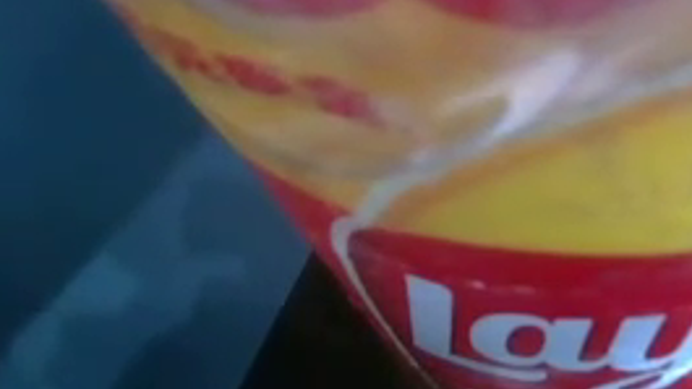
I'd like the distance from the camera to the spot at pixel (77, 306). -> Looks like 289 millimetres.
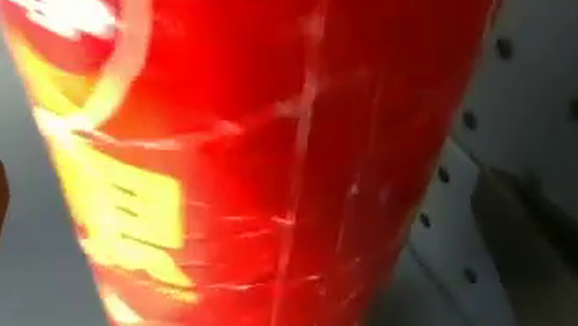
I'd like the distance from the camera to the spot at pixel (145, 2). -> Looks like 56 millimetres.
